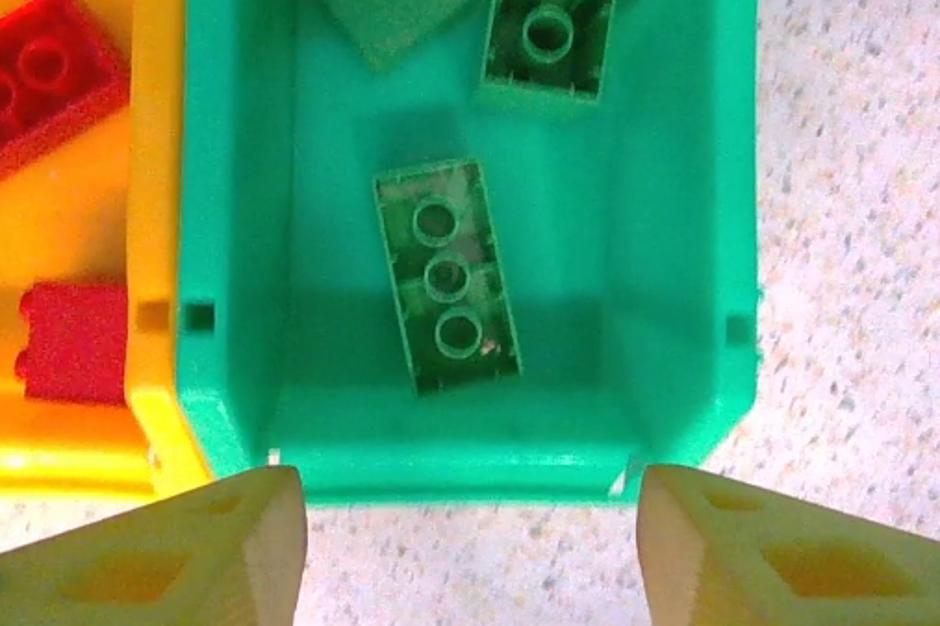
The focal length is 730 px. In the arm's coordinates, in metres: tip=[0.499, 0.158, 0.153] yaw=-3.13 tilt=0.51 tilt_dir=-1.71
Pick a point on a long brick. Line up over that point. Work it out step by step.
Long brick: pixel (445, 271)
Going straight down, the gripper lands at: (436, 372)
Error right in the image: about 0.003 m
Error up in the image: about 0.029 m
Image right, in the arm's axes = (cos(yaw), sin(yaw)) = (cos(-3.13), sin(-3.13)) = (-1.000, -0.012)
Image up, in the arm's axes = (-sin(yaw), cos(yaw)) = (0.012, -1.000)
Move = error right * image right + error up * image up = 0.003 * (-1.000, -0.012) + 0.029 * (0.012, -1.000) = (-0.003, -0.029) m
Goal = tip + move = (0.499, 0.158) + (-0.003, -0.029) = (0.496, 0.129) m
Length of the move = sqrt((-0.003)^2 + (-0.029)^2) = 0.029 m
Lined up already (within 0.02 m)? 0.029 >= 0.02, so no
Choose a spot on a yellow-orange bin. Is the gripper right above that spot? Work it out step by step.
Yellow-orange bin: pixel (145, 62)
Going straight down, the gripper lands at: (436, 372)
Error right in the image: about -0.061 m
Error up in the image: about 0.072 m
Image right, in the arm's axes = (cos(yaw), sin(yaw)) = (cos(-3.13), sin(-3.13)) = (-1.000, -0.012)
Image up, in the arm's axes = (-sin(yaw), cos(yaw)) = (0.012, -1.000)
Move = error right * image right + error up * image up = -0.061 * (-1.000, -0.012) + 0.072 * (0.012, -1.000) = (0.062, -0.071) m
Goal = tip + move = (0.499, 0.158) + (0.062, -0.071) = (0.561, 0.087) m
Length of the move = sqrt(0.062^2 + (-0.071)^2) = 0.094 m
Lined up (within 0.02 m)? 0.094 >= 0.02, so no
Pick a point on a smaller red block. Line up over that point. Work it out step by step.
Smaller red block: pixel (73, 336)
Going straight down, the gripper lands at: (436, 372)
Error right in the image: about -0.095 m
Error up in the image: about 0.013 m
Image right, in the arm's axes = (cos(yaw), sin(yaw)) = (cos(-3.13), sin(-3.13)) = (-1.000, -0.012)
Image up, in the arm's axes = (-sin(yaw), cos(yaw)) = (0.012, -1.000)
Move = error right * image right + error up * image up = -0.095 * (-1.000, -0.012) + 0.013 * (0.012, -1.000) = (0.095, -0.012) m
Goal = tip + move = (0.499, 0.158) + (0.095, -0.012) = (0.594, 0.146) m
Length of the move = sqrt(0.095^2 + (-0.012)^2) = 0.096 m
Lined up already (within 0.02 m)? 0.096 >= 0.02, so no
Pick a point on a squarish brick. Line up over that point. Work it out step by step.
Squarish brick: pixel (549, 34)
Going straight down, the gripper lands at: (436, 372)
Error right in the image: about 0.030 m
Error up in the image: about 0.091 m
Image right, in the arm's axes = (cos(yaw), sin(yaw)) = (cos(-3.13), sin(-3.13)) = (-1.000, -0.012)
Image up, in the arm's axes = (-sin(yaw), cos(yaw)) = (0.012, -1.000)
Move = error right * image right + error up * image up = 0.030 * (-1.000, -0.012) + 0.091 * (0.012, -1.000) = (-0.029, -0.091) m
Goal = tip + move = (0.499, 0.158) + (-0.029, -0.091) = (0.470, 0.067) m
Length of the move = sqrt((-0.029)^2 + (-0.091)^2) = 0.096 m
Lined up already (within 0.02 m)? 0.096 >= 0.02, so no
